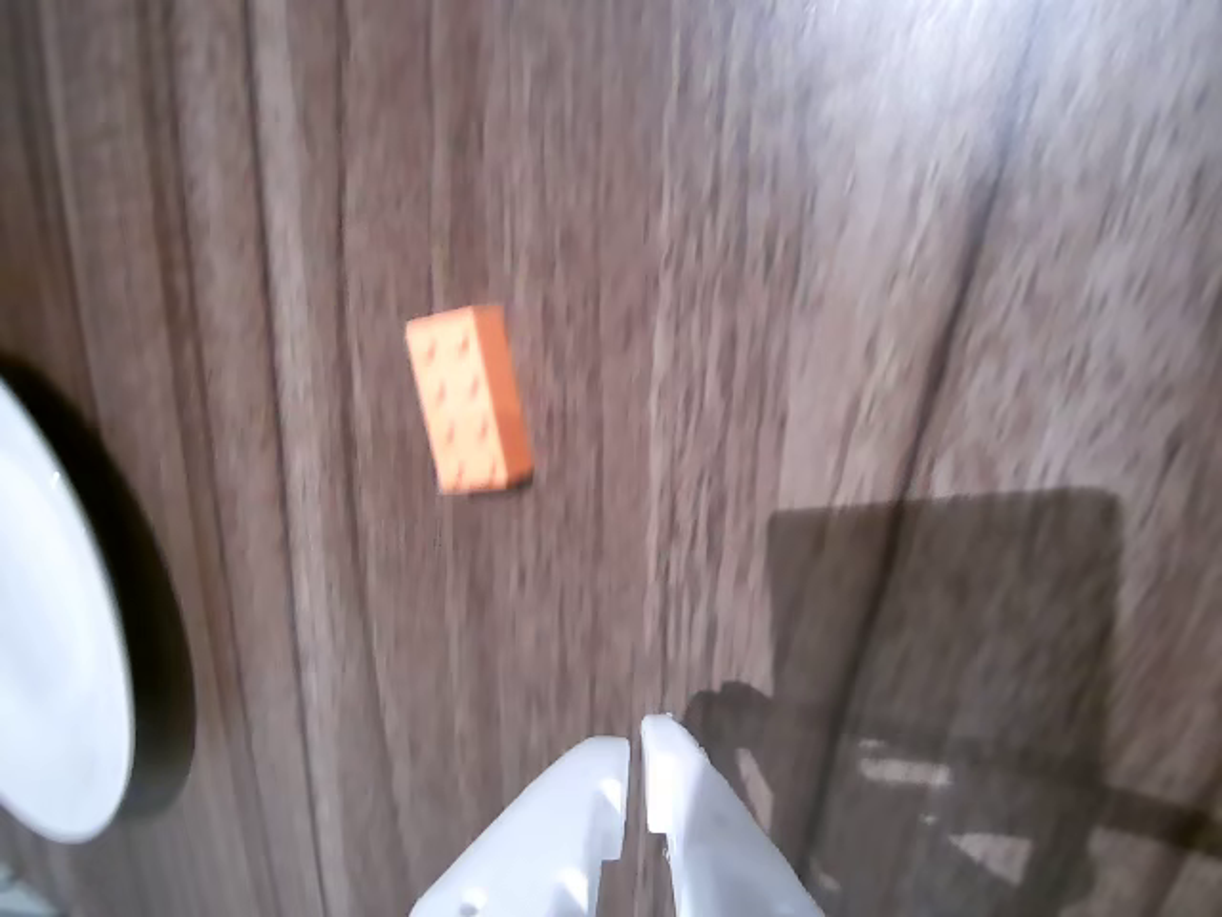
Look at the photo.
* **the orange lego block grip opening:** 2.0 centimeters.
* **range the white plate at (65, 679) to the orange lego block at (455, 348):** 22.7 centimeters.
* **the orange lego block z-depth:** 13.1 centimeters.
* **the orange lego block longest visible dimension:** 3.6 centimeters.
